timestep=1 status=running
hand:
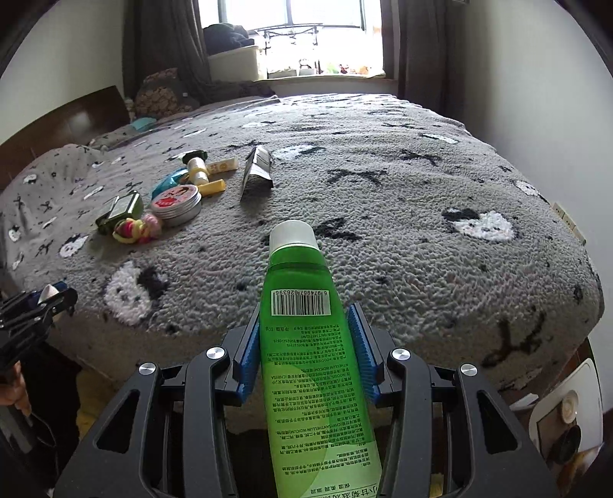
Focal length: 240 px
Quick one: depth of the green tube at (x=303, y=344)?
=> ~8.9 centimetres.
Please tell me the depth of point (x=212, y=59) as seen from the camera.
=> ~122.8 centimetres.
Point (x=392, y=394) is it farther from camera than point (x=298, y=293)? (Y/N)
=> N.
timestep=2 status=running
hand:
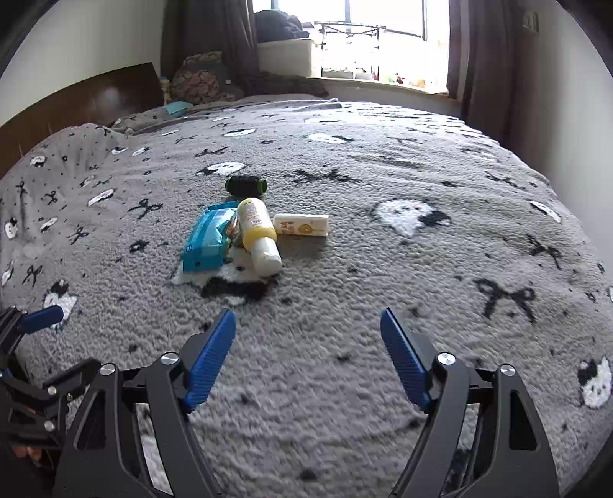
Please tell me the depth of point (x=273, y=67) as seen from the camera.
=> ~124.2 centimetres.
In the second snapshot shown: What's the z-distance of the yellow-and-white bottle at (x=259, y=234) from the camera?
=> ~19.9 centimetres.
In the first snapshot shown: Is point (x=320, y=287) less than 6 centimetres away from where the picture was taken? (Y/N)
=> N.
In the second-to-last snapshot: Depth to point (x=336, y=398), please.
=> ~7.4 centimetres.
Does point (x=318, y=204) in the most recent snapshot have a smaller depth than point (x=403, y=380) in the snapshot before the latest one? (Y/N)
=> N.
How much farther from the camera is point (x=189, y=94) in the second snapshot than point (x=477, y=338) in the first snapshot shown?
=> 108.0 centimetres.
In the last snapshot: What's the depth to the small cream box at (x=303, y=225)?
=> ~21.8 centimetres.
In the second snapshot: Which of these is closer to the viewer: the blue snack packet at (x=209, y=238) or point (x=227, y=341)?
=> Point (x=227, y=341).
